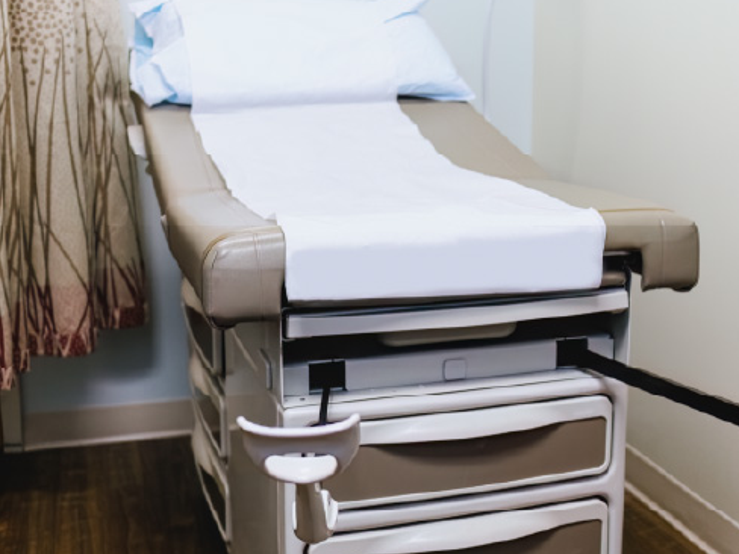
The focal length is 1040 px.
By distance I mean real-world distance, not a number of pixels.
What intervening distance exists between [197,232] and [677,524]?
1135mm

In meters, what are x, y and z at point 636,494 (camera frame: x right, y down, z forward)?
(0.52, 0.42, 2.00)

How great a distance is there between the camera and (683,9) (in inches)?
70.7

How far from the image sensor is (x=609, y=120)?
208 cm

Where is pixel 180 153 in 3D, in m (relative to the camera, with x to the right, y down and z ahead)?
(-0.28, -0.19, 1.59)

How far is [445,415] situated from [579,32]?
1252 millimetres

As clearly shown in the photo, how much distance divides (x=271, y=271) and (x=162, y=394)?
1364 mm

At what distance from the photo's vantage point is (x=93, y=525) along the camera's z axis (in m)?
1.92

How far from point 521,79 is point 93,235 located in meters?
1.03

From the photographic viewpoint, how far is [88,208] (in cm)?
210

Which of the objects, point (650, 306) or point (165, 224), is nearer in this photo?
point (165, 224)

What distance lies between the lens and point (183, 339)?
2.37m

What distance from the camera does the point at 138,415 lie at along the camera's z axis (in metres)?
2.37

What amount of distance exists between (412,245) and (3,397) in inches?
56.5

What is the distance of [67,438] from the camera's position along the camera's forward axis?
2.34 metres

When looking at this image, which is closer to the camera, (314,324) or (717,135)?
(314,324)

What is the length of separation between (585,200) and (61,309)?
3.81ft

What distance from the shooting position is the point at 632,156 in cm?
199

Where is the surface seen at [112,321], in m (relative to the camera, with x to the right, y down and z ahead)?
(-0.52, 0.09, 2.17)

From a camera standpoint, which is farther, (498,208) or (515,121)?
(515,121)

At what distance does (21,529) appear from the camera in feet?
6.30

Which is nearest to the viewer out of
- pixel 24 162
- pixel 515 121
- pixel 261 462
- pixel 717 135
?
pixel 261 462

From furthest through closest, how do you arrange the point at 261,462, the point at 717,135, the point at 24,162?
the point at 24,162
the point at 717,135
the point at 261,462
